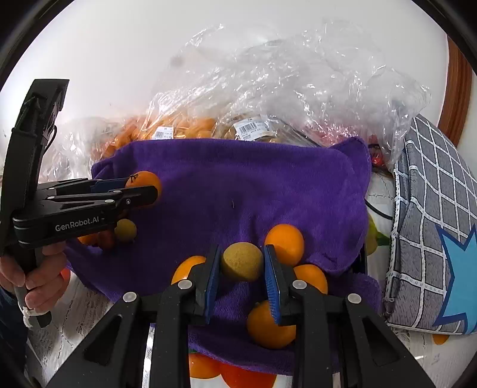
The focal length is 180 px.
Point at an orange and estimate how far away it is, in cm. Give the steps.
Pixel: (287, 239)
Opposite edges: (271, 228), (301, 258)
Size in the image = √((301 - 271)² + (258 - 228)²) = 42 px
Physical size ≈ 3.2 cm
Depth = focal length × physical size / size in the image = 180 × 3.2 / 42 = 13.7 cm
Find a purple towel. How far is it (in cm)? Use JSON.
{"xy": [226, 192], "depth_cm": 20.5}
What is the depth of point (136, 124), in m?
0.336
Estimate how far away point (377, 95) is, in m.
0.140
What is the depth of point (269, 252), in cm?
10.8
